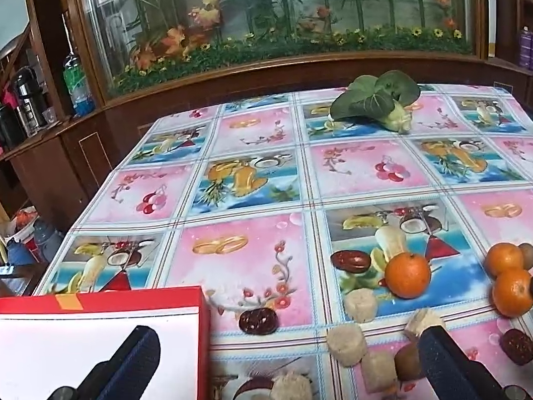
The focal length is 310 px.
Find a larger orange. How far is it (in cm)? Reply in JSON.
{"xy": [408, 273], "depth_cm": 18.9}
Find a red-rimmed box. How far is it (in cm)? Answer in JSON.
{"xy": [48, 357], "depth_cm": 17.6}
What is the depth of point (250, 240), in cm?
26.9
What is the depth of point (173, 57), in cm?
104.5
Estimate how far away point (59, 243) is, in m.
1.230
